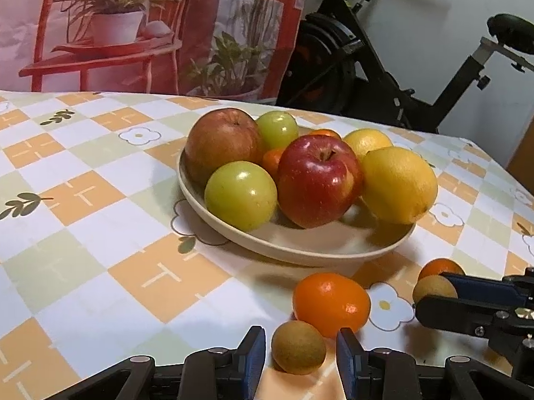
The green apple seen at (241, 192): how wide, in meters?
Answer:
0.046 m
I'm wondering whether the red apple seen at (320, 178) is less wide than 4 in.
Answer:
yes
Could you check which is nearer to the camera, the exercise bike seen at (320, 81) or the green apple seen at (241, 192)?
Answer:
the green apple
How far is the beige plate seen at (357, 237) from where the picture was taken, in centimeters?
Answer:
27.1 cm
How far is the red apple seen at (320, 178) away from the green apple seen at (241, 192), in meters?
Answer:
0.051 m
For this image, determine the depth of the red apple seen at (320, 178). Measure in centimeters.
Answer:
22.5 cm
